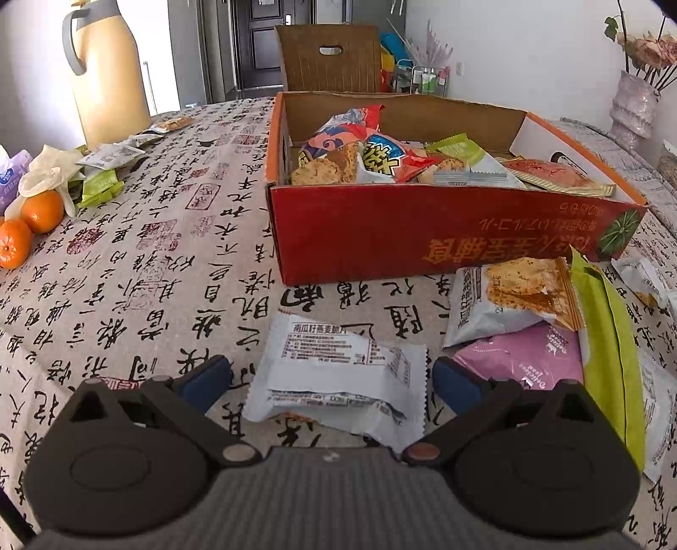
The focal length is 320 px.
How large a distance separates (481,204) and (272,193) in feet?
0.359

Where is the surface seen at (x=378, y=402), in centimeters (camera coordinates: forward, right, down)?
(12.3, 1.9, 4.9)

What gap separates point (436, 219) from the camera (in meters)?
0.161

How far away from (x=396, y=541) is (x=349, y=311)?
14.5 centimetres

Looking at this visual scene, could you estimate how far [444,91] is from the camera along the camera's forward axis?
1.690 meters

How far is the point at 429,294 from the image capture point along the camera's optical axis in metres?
0.188

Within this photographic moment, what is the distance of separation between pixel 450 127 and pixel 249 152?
0.244 meters

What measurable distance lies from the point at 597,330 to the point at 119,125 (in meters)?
0.650

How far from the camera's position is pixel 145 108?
0.443m

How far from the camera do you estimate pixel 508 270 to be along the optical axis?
0.157m

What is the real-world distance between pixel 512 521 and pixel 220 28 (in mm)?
4372

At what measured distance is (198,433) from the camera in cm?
6.4

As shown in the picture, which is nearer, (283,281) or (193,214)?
(283,281)

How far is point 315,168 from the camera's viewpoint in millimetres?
193

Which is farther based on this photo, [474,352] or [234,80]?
[234,80]

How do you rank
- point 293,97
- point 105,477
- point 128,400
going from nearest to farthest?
point 105,477
point 128,400
point 293,97

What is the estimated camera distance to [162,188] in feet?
0.937

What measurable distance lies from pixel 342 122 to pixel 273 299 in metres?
0.153

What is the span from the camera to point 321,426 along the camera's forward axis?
13.3 centimetres

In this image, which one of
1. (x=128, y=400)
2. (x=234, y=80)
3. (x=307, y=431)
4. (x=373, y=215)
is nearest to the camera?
(x=128, y=400)

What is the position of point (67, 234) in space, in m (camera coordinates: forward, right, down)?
(0.238, -0.273, -0.050)

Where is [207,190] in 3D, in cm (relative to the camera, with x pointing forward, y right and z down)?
(27.4, -11.9, -8.8)

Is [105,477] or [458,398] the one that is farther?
[458,398]
